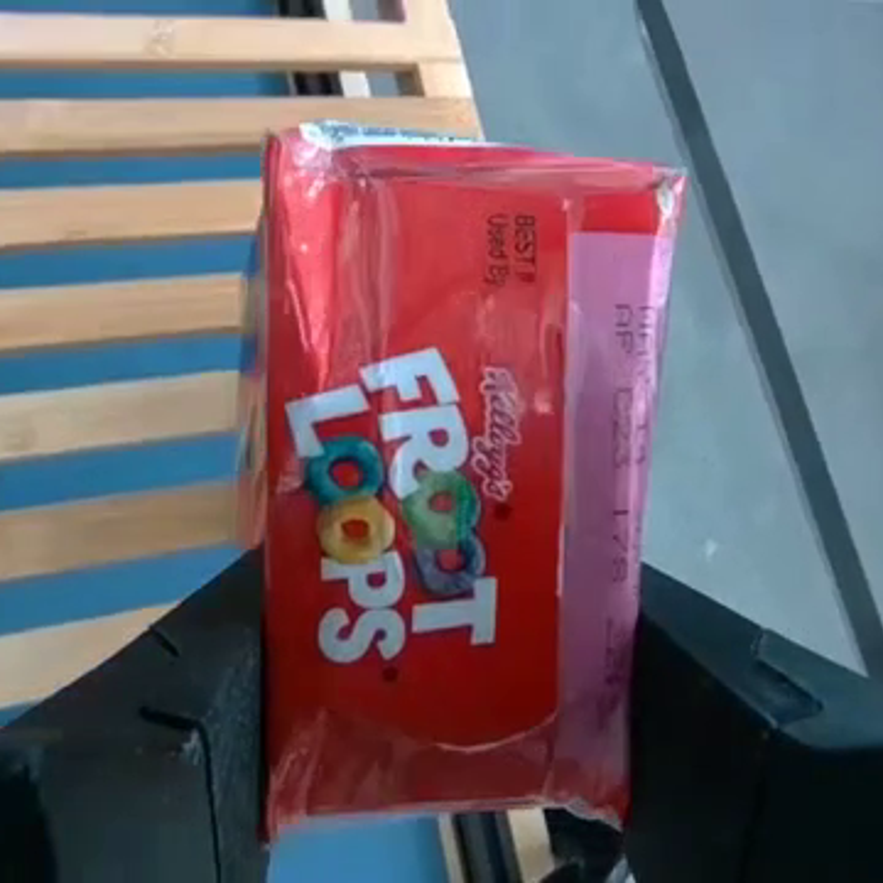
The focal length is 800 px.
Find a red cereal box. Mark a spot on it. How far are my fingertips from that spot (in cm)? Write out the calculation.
Where the fingertips would meet: at (448, 566), depth: about 10.9 cm
Red cereal box: at (457, 283), depth: about 7.4 cm
Forward = object depth - fingertip depth = 7.4 - 10.9 = -3.5 cm
Right of the fingertips: about -0.3 cm
Down from the fingertips: about -3.2 cm
Straight-line distance = sqrt(forward^2 + right^2 + down^2) = sqrt((-3.5)^2 + (-0.3)^2 + (-3.2)^2) = 4.8 cm
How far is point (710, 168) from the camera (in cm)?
166.5
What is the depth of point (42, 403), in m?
0.19
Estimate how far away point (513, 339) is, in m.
0.07
